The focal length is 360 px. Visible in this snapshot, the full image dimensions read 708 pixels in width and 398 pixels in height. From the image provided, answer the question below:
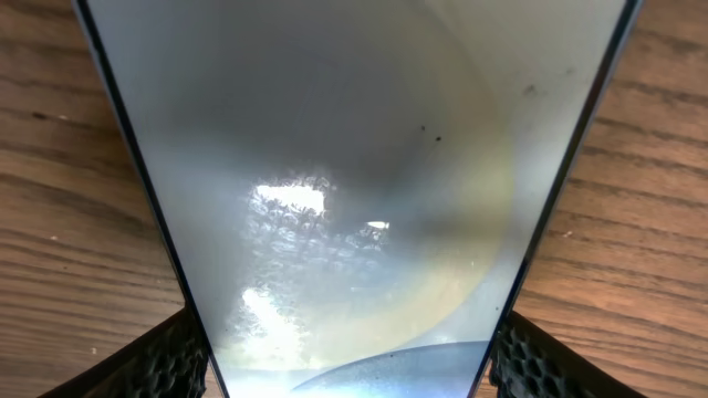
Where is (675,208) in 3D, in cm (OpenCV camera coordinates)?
(7.7, 0.2, 8.5)

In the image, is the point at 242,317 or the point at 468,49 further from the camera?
the point at 242,317

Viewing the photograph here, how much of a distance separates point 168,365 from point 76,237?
36 millimetres

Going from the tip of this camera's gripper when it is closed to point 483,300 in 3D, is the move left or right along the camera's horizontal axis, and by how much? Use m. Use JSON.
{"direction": "right", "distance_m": 0.031}

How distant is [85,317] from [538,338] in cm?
11.2

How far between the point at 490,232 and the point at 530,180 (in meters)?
0.013

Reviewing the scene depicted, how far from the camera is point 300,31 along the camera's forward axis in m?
0.055

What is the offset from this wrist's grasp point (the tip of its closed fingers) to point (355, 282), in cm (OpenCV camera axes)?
(0.1, -1.6, -1.6)

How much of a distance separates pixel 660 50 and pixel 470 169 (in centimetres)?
4.0

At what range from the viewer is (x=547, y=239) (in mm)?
89

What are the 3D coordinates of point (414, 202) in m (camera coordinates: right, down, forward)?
(0.011, 0.001, 0.070)

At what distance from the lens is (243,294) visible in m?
0.081

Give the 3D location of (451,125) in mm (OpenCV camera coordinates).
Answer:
(17, -13, 62)

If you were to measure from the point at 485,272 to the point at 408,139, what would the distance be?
36mm

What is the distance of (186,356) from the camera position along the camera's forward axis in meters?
0.080

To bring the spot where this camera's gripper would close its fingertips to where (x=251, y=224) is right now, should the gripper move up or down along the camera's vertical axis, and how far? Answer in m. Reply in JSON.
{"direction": "up", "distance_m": 0.029}

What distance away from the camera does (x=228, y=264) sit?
0.077 metres

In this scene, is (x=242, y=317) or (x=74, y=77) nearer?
(x=74, y=77)

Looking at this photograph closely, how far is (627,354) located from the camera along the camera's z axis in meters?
0.123

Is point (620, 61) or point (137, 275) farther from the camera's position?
point (137, 275)

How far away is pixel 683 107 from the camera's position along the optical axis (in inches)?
2.77

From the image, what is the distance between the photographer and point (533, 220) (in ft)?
0.238

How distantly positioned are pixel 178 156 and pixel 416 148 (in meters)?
0.042

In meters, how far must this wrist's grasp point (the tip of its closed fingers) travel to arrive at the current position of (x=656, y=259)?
0.084

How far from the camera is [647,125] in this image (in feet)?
0.237
